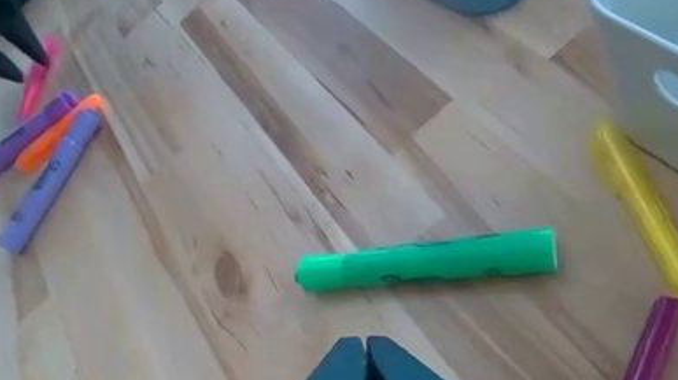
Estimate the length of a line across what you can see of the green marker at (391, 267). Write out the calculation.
Actual size ≈ 11.9 cm
Edge pixels: (297, 278), (556, 249)
Size in the image = √((556 - 297)² + (278 - 249)²) = 261 px
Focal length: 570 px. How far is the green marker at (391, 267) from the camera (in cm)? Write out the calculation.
Distance from the camera = focal length · actual size / size in the image = 570 · 11.9 / 261 = 26.0 cm
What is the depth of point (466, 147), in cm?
28.3
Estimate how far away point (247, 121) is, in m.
0.36
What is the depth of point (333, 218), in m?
0.30
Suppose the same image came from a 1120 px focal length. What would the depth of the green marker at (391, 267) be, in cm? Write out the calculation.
Distance from the camera = focal length · actual size / size in the image = 1120 · 11.9 / 261 = 51.1 cm
